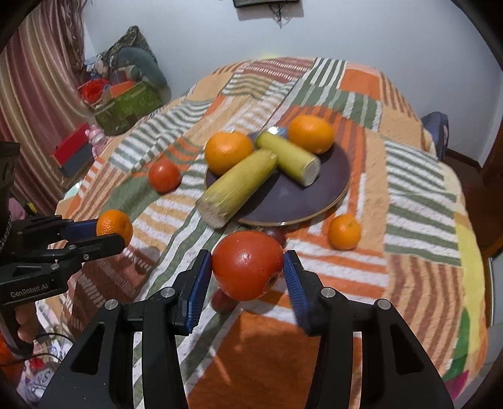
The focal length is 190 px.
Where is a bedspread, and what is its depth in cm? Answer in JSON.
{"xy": [241, 351], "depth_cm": 11.8}
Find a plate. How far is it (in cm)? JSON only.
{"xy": [280, 202], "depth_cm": 22.0}
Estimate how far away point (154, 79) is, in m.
1.166
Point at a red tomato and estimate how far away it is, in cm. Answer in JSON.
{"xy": [247, 263], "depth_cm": 10.5}
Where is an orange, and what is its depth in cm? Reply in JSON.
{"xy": [226, 149], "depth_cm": 23.0}
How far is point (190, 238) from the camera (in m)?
0.206
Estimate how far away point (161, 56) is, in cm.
108.7
